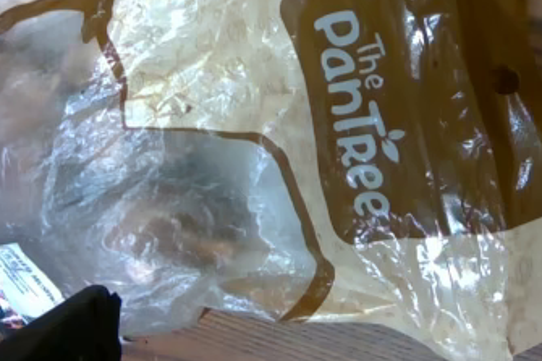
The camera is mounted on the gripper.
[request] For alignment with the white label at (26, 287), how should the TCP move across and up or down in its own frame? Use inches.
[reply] Left by 4.1 in, then down by 1.8 in.
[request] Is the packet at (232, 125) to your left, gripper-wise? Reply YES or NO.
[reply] YES.
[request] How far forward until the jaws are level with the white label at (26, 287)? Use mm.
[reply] About 58 mm.
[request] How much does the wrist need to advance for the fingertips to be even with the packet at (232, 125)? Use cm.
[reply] About 5.6 cm.
